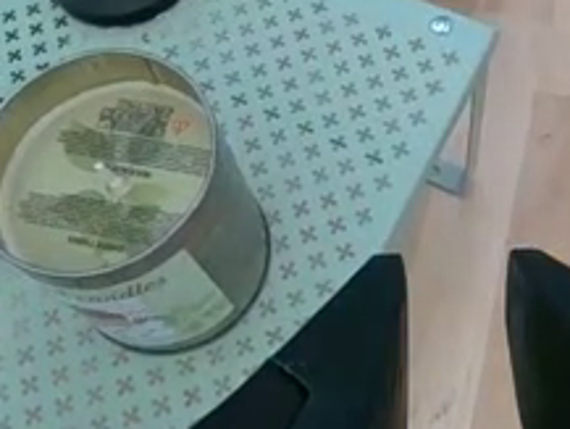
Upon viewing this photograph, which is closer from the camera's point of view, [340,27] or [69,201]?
[69,201]

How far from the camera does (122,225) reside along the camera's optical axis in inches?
10.31

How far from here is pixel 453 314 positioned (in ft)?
1.47

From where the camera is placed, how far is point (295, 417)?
0.07 metres

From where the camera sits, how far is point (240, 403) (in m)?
0.07

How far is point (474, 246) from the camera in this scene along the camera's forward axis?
1.515ft

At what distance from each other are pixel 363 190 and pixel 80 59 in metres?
0.12

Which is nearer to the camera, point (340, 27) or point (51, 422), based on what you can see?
point (51, 422)

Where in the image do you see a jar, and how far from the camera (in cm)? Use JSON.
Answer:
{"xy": [114, 198], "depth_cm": 26.8}

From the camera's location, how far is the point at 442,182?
1.563 ft

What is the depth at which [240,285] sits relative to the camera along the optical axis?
303 mm

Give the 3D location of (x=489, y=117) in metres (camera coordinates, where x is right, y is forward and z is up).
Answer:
(0.122, 0.491, 0.058)

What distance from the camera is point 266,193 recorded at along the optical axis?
0.34 metres

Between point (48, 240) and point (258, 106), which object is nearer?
point (48, 240)

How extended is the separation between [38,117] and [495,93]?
0.980ft

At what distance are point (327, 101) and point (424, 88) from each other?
0.136 feet

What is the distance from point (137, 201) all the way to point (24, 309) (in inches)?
3.84

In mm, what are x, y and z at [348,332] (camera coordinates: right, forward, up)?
(6, 82, -11)
